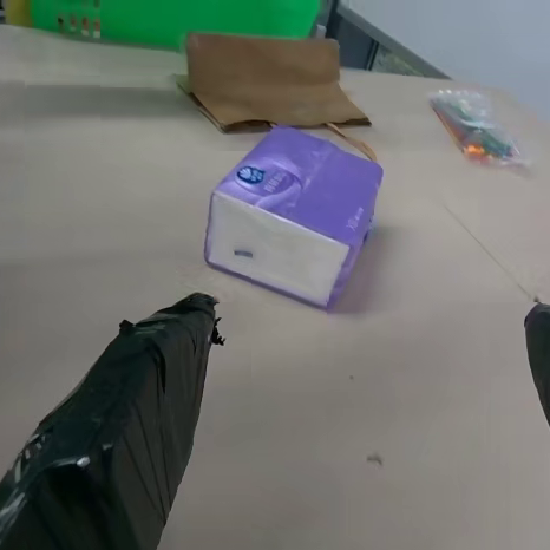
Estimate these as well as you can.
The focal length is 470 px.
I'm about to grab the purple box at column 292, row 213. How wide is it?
Best guess: 9 centimetres.
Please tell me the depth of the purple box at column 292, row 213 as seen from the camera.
The purple box at column 292, row 213 sits about 27 centimetres away.
